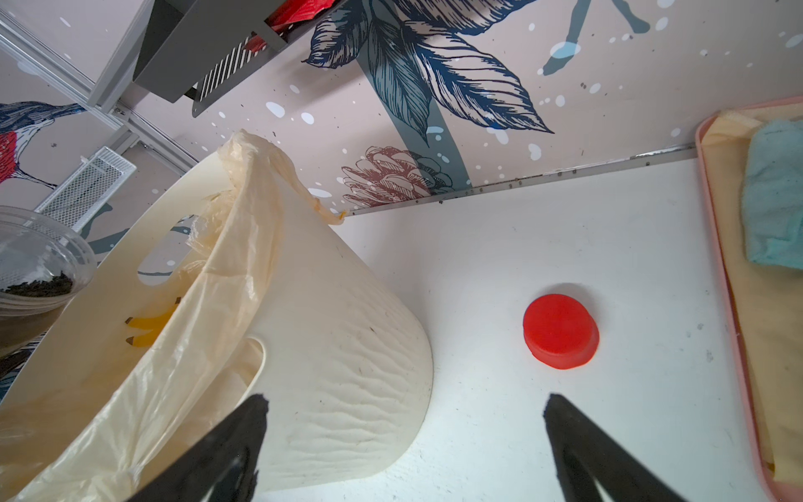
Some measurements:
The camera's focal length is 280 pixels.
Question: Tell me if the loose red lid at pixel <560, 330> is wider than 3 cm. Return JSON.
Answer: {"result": true}

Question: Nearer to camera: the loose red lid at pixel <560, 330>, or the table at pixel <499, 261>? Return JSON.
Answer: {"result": "loose red lid"}

